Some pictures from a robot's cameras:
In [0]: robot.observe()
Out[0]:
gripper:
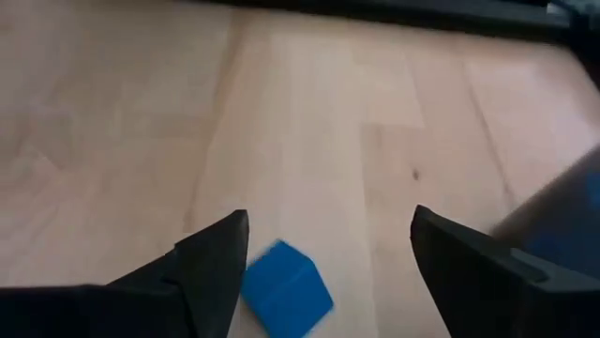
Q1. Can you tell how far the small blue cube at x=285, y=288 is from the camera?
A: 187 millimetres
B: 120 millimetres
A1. B: 120 millimetres

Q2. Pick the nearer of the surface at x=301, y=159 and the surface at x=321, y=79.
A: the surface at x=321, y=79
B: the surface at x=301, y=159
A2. B: the surface at x=301, y=159

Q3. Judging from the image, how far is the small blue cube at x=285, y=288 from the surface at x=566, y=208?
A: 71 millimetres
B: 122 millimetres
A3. B: 122 millimetres

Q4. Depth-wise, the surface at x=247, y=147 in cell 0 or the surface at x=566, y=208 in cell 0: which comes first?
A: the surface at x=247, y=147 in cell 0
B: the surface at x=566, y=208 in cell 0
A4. B: the surface at x=566, y=208 in cell 0

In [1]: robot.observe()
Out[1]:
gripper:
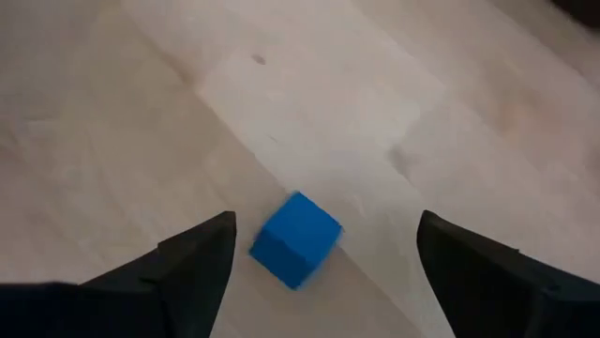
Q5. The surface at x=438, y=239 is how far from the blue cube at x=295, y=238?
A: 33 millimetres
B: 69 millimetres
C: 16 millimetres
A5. B: 69 millimetres

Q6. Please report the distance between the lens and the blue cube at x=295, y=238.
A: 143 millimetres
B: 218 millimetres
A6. A: 143 millimetres

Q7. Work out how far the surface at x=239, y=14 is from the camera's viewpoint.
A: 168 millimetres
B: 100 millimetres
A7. A: 168 millimetres

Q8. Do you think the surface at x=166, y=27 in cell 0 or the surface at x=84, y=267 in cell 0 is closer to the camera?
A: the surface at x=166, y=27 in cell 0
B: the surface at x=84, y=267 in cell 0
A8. B: the surface at x=84, y=267 in cell 0

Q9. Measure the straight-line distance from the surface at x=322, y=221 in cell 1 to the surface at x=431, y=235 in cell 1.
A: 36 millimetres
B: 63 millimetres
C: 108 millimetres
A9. B: 63 millimetres

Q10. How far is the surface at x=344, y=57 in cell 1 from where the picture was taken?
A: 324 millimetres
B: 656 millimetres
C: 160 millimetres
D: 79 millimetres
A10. C: 160 millimetres

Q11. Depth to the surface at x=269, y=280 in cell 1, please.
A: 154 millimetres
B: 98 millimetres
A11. A: 154 millimetres

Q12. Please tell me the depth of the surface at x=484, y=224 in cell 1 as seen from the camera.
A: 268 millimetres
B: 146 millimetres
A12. B: 146 millimetres

